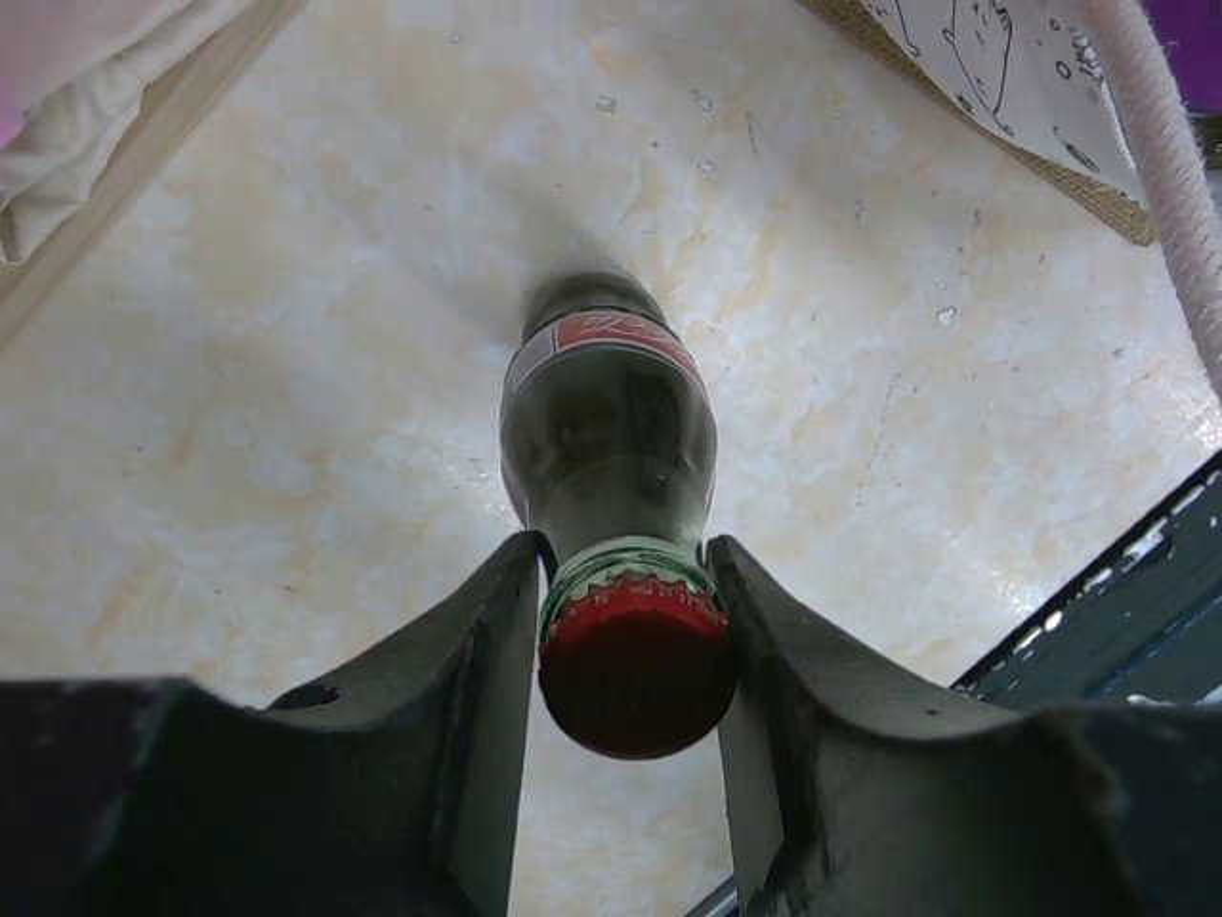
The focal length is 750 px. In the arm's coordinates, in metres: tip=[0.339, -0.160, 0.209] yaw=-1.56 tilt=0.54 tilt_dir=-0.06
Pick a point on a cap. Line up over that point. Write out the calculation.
Cap: at (638, 673)
Going straight down, the gripper lands at: (625, 555)
Error right in the image ≈ 0.001 m
Error up in the image ≈ 0.000 m
Image right, in the arm's axes = (cos(yaw), sin(yaw)) = (cos(-1.56), sin(-1.56)) = (0.011, -1.000)
Image up, in the arm's axes = (-sin(yaw), cos(yaw)) = (1.000, 0.011)
Move = error right × image right + error up × image up = 0.001 × (0.011, -1.000) + 0.000 × (1.000, 0.011) = (0.000, -0.001) m
New position = tip + move = (0.339, -0.160) + (0.000, -0.001) = (0.339, -0.161) m
Length of the move = √(0.000² + (-0.001)²) = 0.001 m
Lined up before moving (within 0.02 m)? 0.001 < 0.02, so yes
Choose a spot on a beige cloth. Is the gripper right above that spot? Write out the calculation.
Beige cloth: at (83, 96)
Going straight down, the gripper lands at: (625, 555)
Error right in the image ≈ -0.158 m
Error up in the image ≈ 0.099 m
Image right, in the arm's axes = (cos(yaw), sin(yaw)) = (cos(-1.56), sin(-1.56)) = (0.011, -1.000)
Image up, in the arm's axes = (-sin(yaw), cos(yaw)) = (1.000, 0.011)
Move = error right × image right + error up × image up = -0.158 × (0.011, -1.000) + 0.099 × (1.000, 0.011) = (0.097, 0.159) m
New position = tip + move = (0.339, -0.160) + (0.097, 0.159) = (0.436, -0.001) m
Length of the move = √(0.097² + 0.159²) = 0.186 m
Lined up (within 0.02 m)? 0.186 ≥ 0.02, so no
